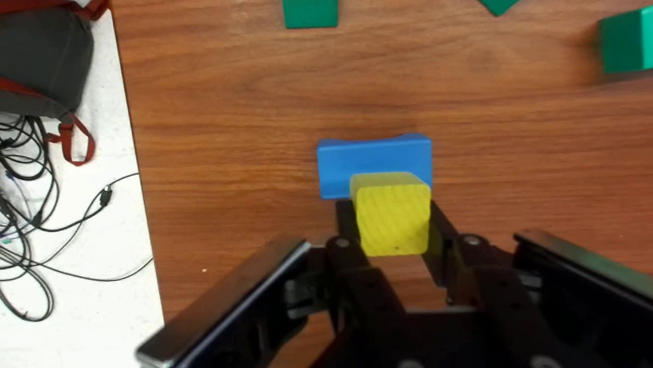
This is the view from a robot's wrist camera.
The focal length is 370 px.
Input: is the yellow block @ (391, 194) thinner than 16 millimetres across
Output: no
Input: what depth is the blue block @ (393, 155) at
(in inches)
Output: The blue block @ (393, 155) sits about 7.7 inches away.
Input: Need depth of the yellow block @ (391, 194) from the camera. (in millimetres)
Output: About 150 millimetres from the camera.
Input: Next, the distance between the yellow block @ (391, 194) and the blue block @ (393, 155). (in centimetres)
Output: I'd say 5.1 centimetres.
